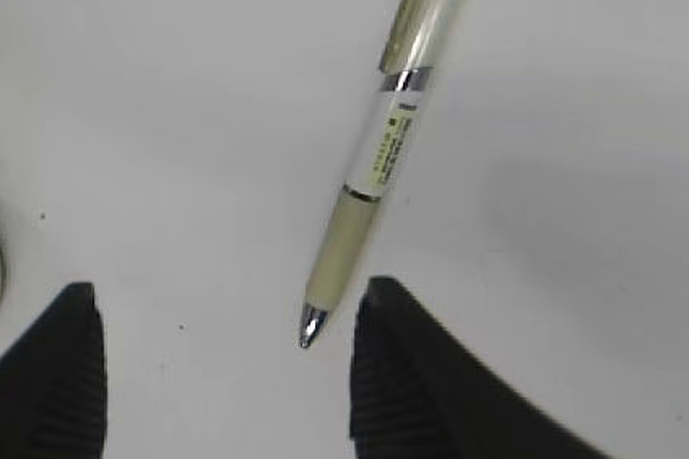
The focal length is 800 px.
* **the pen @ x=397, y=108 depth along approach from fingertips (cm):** 10.8
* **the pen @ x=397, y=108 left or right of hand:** right
